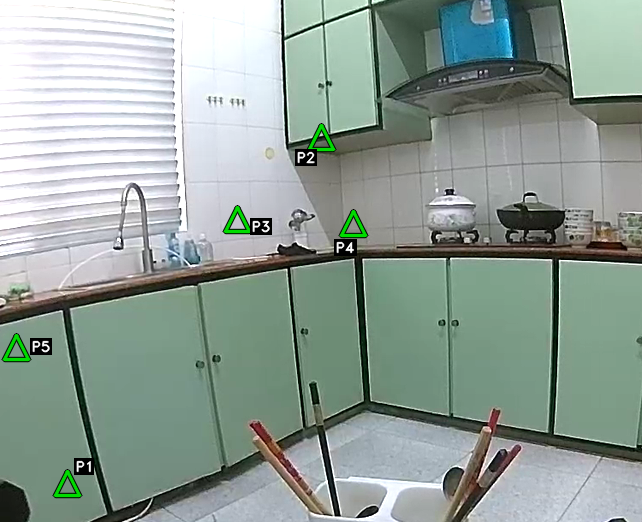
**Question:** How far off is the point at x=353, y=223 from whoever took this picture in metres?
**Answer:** approximately 3.19 m

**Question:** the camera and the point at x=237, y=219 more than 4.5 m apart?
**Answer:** no

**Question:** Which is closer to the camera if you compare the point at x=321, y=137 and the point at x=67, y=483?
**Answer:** the point at x=67, y=483

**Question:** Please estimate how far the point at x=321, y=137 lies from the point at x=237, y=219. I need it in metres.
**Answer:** approximately 0.61 m

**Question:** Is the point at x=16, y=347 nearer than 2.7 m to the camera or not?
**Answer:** yes

